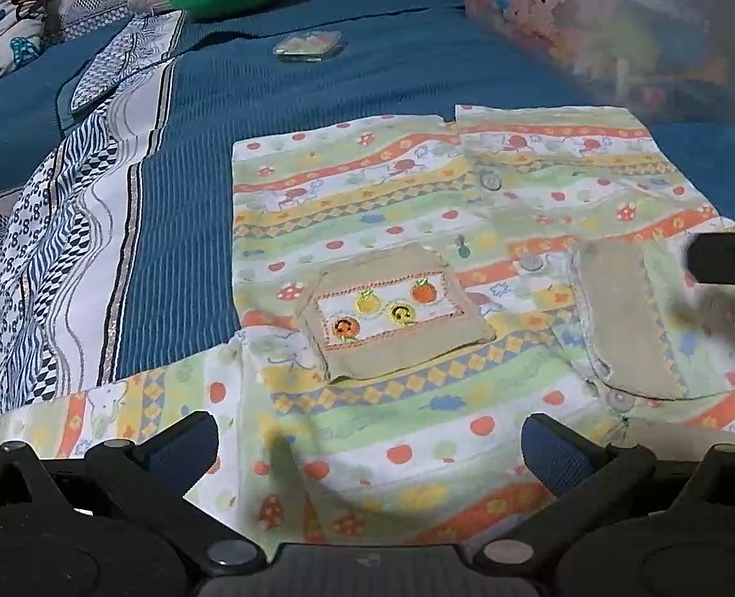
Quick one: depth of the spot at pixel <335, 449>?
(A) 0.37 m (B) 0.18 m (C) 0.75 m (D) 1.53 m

B

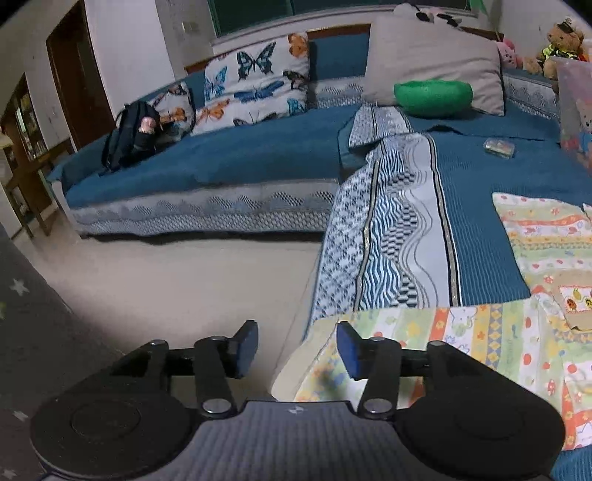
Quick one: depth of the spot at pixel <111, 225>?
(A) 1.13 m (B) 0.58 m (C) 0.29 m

A

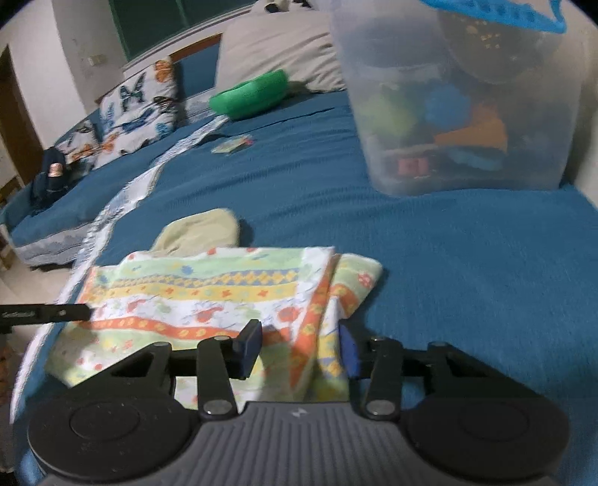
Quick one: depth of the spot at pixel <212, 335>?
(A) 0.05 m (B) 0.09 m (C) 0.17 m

C

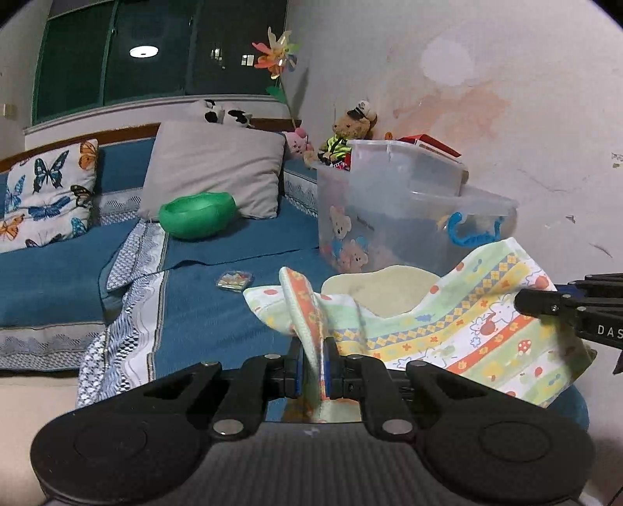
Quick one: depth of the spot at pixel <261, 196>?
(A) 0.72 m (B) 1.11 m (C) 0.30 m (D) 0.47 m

B

